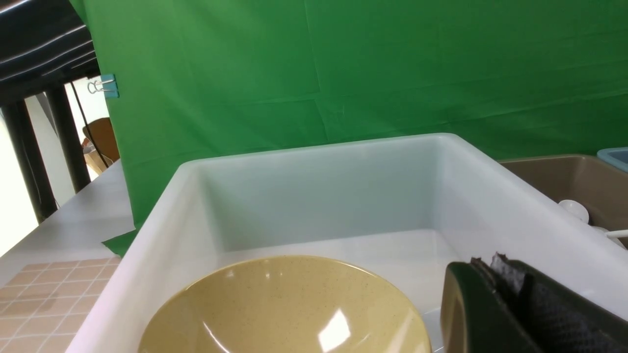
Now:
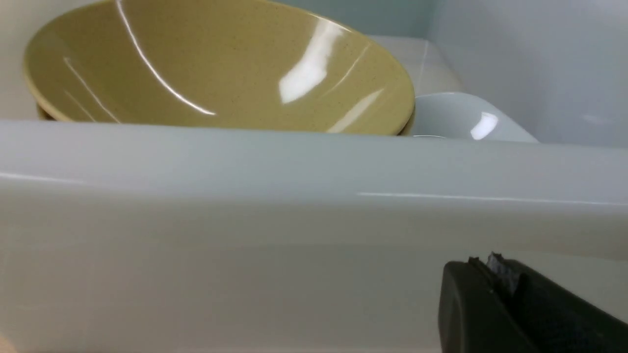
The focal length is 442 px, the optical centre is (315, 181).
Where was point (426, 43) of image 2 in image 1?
[433, 233]
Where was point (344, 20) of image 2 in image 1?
[360, 225]
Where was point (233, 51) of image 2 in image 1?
[277, 301]
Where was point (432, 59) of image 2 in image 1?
[442, 249]
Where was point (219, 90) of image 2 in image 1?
[270, 337]
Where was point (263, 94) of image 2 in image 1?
[305, 334]
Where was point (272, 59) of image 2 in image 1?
[309, 301]
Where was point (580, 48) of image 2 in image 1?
[553, 267]
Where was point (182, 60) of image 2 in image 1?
[239, 319]
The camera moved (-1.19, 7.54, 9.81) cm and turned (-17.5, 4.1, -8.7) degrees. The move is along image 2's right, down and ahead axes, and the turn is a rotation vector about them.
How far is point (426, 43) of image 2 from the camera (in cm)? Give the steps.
In image 1: (433, 233)
Lens distortion: small
With the camera's turn undone = (433, 233) rotated by (17.5, -4.1, 8.7) degrees = (401, 112)
Shift in y = 112 - 43 = 69 px
Pixels from centre = 112 - 181 = -69 px
Depth = (focal length × move down - pixels from centre × move ahead) / shift = (442 × 7.54 - (-69) × 9.81) / 69 = (3332.68 - (-676.89)) / 69 = 4009.57 / 69 = 58.1 cm
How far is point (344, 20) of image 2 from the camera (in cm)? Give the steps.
In image 1: (360, 225)
Lens distortion: small
With the camera's turn undone = (360, 225) rotated by (17.5, -4.1, 8.7) degrees = (332, 93)
Shift in y = 93 - 20 = 73 px
Pixels from centre = 93 - 181 = -88 px
Depth = (focal length × move down - pixels from centre × move ahead) / shift = (442 × 7.54 - (-88) × 9.81) / 73 = (3332.68 - (-863.28)) / 73 = 4195.96 / 73 = 57.5 cm
